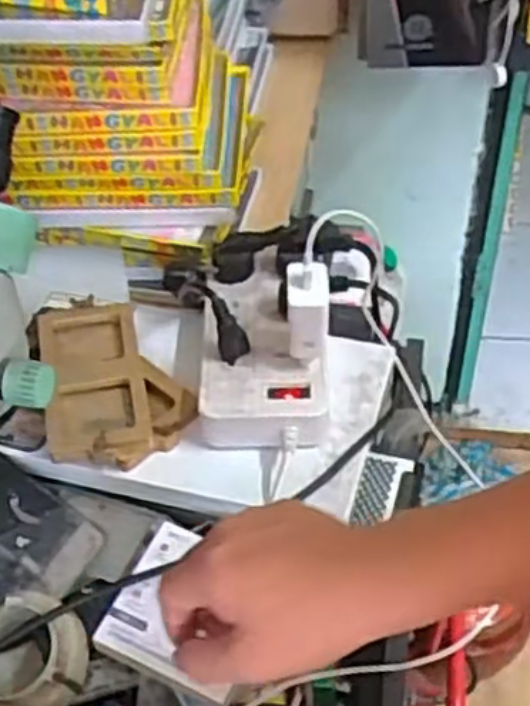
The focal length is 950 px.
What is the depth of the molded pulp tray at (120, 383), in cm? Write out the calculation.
Endpoints: (119, 303), (119, 469)
True size ≈ 13.6 cm
Size in pixels = 469 - 303 = 166 px
Depth = focal length × true size / size in pixels = 950 × 13.6 / 166 = 77.8 cm
